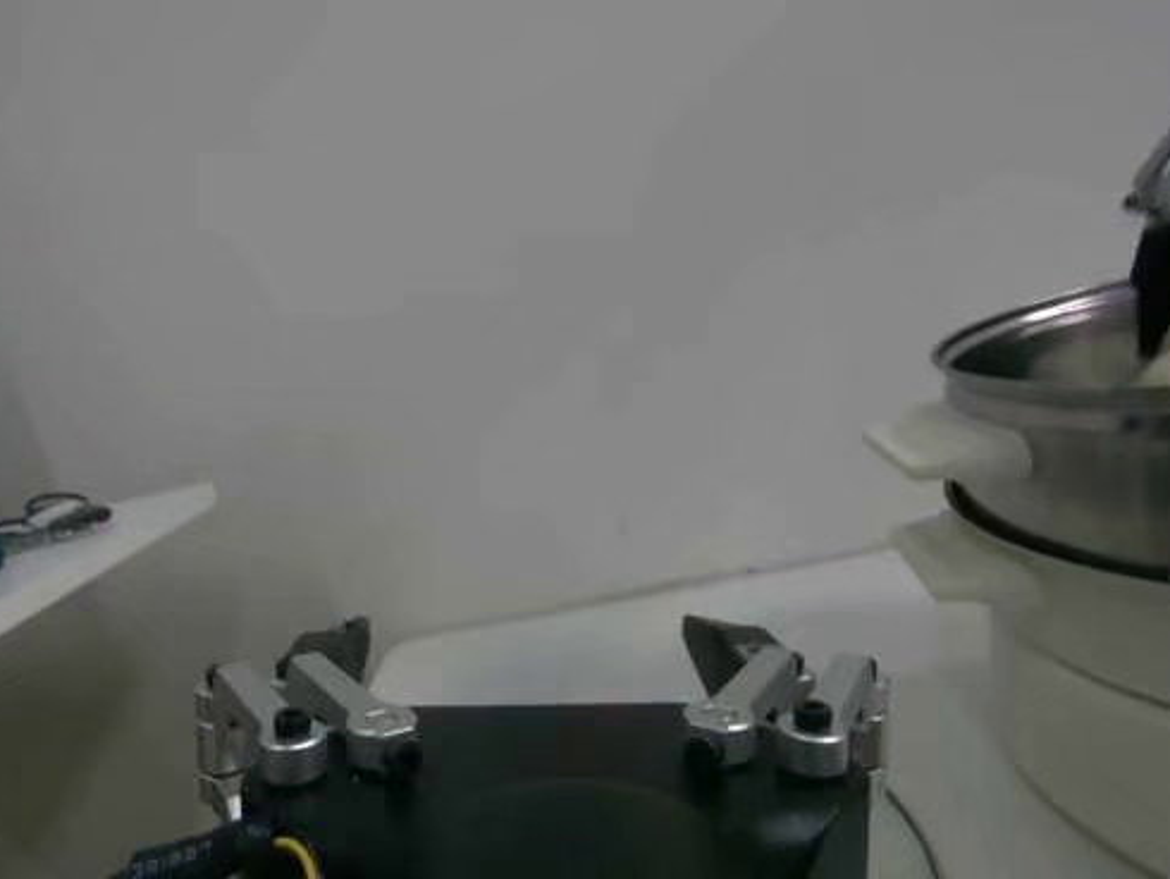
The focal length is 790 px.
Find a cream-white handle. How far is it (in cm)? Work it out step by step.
Location: (939, 443)
Edge pixels: (867, 441), (1025, 441)
Size in the image = 1025 − 867 = 158 px
Real size ≈ 6.7 cm
Depth = focal length × real size / size in the image = 790 × 6.7 / 158 = 33.5 cm
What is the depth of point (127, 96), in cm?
72.9
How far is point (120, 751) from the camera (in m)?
0.875
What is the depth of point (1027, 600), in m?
0.335
